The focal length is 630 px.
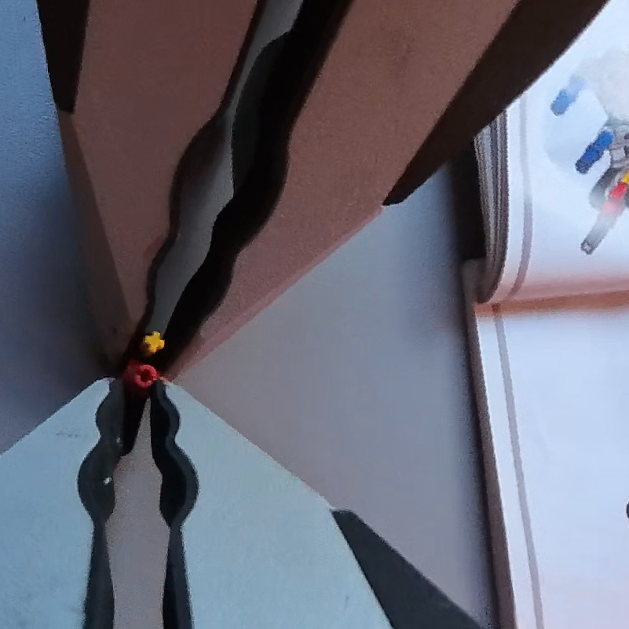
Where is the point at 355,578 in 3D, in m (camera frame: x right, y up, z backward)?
(0.006, -0.035, -0.083)

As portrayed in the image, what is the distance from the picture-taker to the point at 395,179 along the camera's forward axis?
0.433 ft

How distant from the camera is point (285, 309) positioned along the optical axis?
0.175 m

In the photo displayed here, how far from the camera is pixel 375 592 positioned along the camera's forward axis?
81 mm

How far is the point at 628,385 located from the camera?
8.02 inches

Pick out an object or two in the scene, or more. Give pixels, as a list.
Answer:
- red bush (143, 374)

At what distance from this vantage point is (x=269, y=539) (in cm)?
8.7

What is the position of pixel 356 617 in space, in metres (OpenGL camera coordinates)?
(0.005, -0.038, -0.076)

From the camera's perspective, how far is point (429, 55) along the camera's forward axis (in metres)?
0.121

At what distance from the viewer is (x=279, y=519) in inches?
3.60

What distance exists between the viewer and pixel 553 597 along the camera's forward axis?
188 millimetres
